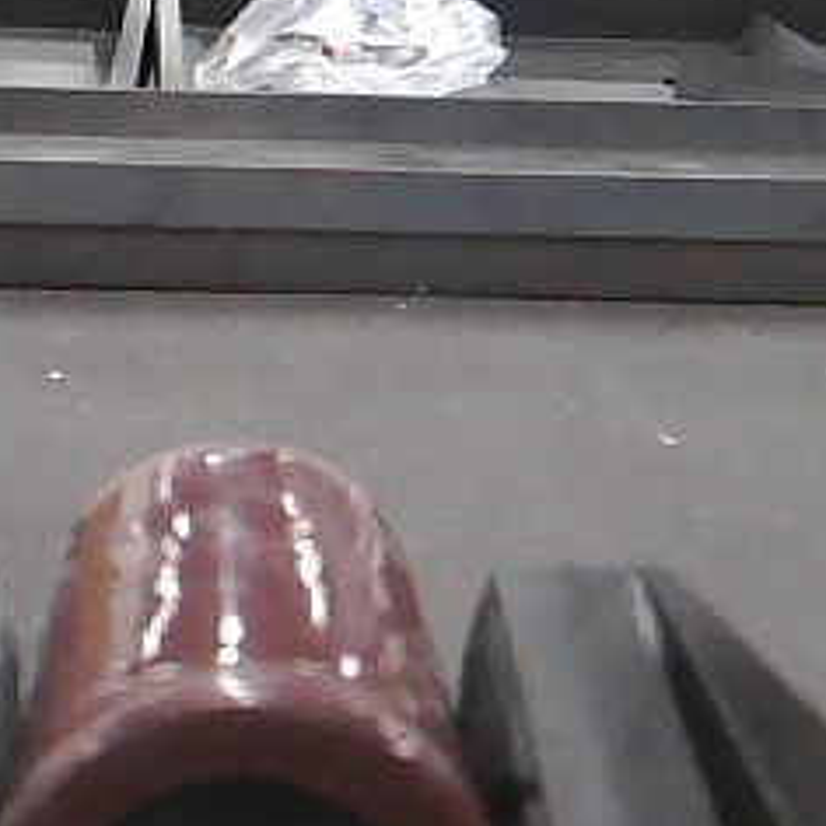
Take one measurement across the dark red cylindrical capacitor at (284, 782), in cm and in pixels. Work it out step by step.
True size ~ 2.5 cm
Opposite edges: (8, 782), (474, 782)
Apparent size = 474 - 8 = 466 px
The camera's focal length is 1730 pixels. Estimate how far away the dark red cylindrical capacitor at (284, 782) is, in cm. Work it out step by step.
Distance from the camera = focal length * true size / apparent size = 1730 * 2.5 / 466 = 9.3 cm
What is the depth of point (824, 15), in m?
1.86
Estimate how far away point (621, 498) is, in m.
0.77
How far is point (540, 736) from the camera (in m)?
0.10
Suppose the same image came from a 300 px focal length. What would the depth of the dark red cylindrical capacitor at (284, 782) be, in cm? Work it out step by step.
Distance from the camera = focal length * true size / apparent size = 300 * 2.5 / 466 = 1.6 cm
